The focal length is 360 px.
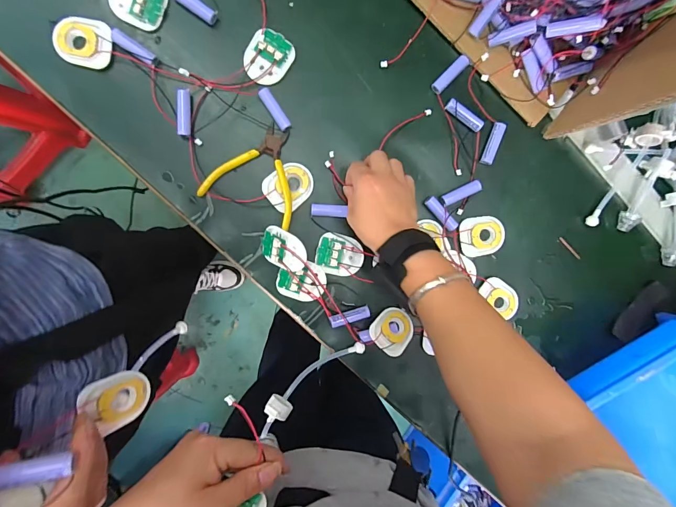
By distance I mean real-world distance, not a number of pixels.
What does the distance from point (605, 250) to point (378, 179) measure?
0.348 metres

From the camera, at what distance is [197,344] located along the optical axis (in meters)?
1.240

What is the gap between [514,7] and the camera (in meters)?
0.410

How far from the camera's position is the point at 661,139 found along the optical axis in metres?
0.456

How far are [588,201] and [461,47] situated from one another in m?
0.259

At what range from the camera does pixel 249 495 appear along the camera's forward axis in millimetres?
266

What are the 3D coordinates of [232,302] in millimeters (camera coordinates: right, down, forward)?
(-359, 168, 1231)

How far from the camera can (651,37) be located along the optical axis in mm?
382

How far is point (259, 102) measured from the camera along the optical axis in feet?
1.402

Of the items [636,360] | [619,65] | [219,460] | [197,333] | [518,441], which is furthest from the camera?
[197,333]

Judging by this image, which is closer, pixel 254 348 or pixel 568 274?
pixel 568 274

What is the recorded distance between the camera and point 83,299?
1.101 feet

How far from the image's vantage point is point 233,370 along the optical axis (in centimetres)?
126.2

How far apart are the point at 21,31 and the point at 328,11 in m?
0.336

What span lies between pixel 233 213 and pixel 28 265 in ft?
0.642

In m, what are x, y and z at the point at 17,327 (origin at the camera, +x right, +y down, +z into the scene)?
(-0.247, 0.057, 0.279)

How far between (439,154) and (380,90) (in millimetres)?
106

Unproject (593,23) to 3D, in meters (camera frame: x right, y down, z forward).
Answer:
(0.266, -0.239, 0.377)

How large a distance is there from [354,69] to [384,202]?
18.4 cm

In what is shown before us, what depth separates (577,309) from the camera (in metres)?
0.499

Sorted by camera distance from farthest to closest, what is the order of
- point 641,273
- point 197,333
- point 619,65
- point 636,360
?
point 197,333, point 641,273, point 636,360, point 619,65

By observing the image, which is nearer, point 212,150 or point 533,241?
point 212,150

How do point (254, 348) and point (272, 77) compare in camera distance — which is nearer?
point (272, 77)
